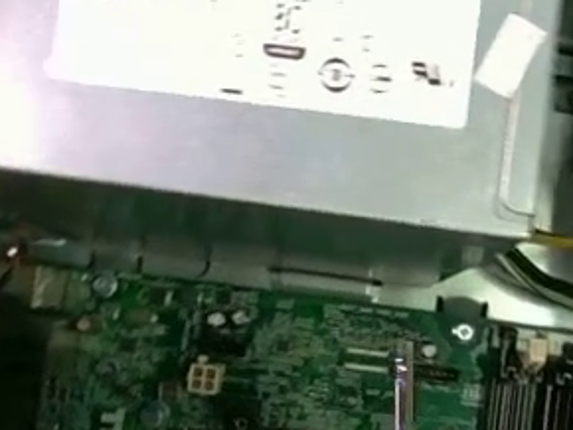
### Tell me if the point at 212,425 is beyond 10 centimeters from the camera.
yes

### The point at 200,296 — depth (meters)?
0.289 meters

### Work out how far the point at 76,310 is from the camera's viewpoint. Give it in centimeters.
29.1 centimeters

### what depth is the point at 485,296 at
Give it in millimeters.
293 millimeters

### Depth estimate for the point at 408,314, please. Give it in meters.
0.285 meters

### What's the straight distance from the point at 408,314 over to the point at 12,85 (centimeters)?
17.2 centimeters

